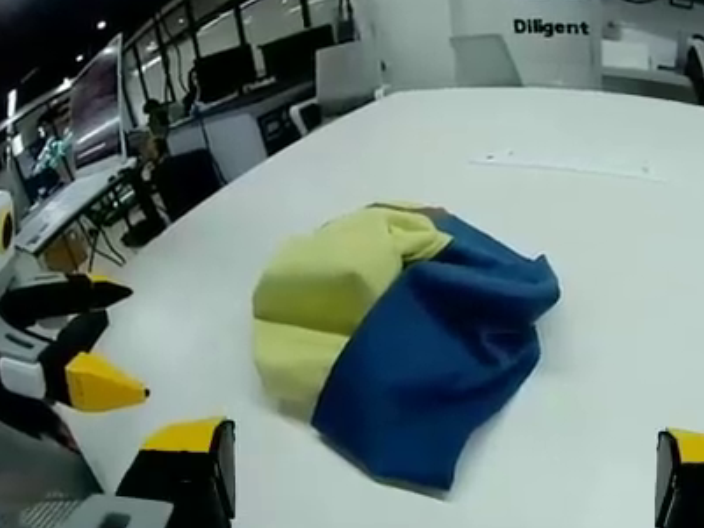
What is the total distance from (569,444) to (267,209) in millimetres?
478

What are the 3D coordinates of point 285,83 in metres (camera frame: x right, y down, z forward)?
(-0.547, -1.304, 2.469)

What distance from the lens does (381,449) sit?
18.3 cm

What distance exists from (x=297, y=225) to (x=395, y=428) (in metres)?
0.324

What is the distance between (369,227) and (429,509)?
17.2 centimetres

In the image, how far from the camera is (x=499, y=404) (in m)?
0.195

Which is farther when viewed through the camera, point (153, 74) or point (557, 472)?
point (153, 74)

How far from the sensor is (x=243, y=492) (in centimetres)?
19.4

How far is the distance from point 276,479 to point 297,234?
299 millimetres

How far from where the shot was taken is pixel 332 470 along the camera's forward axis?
19.4cm

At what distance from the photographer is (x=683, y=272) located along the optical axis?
0.725 ft

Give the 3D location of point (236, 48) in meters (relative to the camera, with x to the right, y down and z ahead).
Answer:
(-1.036, -1.705, 2.541)

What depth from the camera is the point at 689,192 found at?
30.8 cm

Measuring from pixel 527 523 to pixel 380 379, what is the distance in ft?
0.363

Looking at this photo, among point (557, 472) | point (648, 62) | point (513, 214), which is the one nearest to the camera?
point (557, 472)

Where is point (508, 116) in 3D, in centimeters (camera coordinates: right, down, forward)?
(30.8, -30.7, 66.6)

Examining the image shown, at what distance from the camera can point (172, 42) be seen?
13.872 feet

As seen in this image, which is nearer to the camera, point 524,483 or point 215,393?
point 524,483

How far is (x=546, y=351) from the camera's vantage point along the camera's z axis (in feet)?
0.708

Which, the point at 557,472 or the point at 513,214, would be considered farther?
the point at 513,214

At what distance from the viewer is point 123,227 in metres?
3.082

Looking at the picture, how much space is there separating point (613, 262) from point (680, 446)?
252 millimetres

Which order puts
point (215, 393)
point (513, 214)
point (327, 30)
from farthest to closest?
point (327, 30), point (513, 214), point (215, 393)
